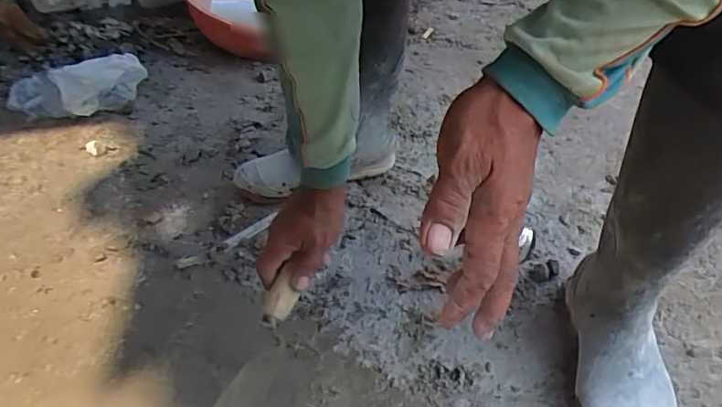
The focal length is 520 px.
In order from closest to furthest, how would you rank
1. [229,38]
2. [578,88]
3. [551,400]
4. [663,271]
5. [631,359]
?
1. [578,88]
2. [663,271]
3. [631,359]
4. [551,400]
5. [229,38]

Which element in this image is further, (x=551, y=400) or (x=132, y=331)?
(x=132, y=331)

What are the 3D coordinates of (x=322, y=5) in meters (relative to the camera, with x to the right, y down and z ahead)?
(-0.035, -0.182, 0.479)

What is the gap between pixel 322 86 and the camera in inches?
20.41

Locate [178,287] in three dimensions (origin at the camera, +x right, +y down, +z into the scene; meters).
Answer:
(-0.260, 0.120, 0.749)

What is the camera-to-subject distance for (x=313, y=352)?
26.53 inches

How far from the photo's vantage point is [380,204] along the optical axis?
2.890 feet

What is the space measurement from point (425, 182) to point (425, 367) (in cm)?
36.9

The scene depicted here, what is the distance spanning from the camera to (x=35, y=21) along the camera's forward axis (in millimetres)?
1357

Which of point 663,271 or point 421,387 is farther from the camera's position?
point 421,387

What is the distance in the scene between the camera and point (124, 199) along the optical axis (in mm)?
920

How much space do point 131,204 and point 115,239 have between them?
100mm

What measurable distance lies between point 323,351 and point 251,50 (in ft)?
2.710

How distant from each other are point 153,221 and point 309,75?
488mm

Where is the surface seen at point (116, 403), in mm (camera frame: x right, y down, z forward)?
(-295, 242, 635)

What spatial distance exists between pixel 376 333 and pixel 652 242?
1.172 ft

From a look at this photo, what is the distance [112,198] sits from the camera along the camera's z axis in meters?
0.921

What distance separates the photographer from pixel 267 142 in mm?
1022

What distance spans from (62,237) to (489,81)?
30.24 inches

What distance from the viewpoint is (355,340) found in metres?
0.682

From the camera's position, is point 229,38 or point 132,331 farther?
point 229,38

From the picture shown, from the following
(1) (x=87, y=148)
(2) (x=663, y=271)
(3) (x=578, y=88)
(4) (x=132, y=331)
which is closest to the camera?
(3) (x=578, y=88)

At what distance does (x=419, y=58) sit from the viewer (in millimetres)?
1230
